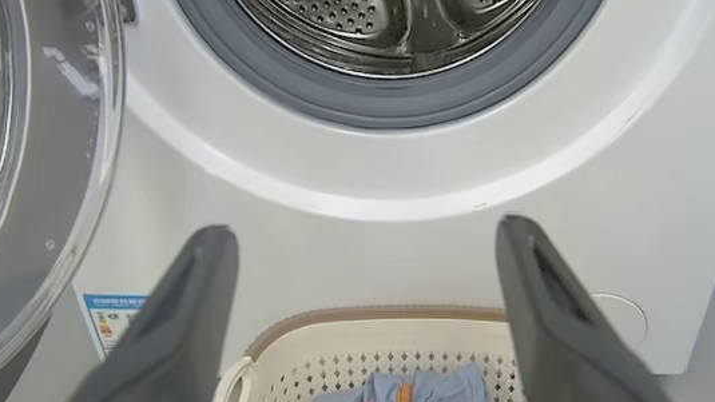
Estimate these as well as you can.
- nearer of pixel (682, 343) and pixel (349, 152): pixel (349, 152)
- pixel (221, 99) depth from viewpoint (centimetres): 49.4
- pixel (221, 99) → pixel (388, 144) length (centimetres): 13.2
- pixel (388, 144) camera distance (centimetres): 51.4
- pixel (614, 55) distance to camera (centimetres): 45.8
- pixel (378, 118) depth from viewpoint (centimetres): 50.1
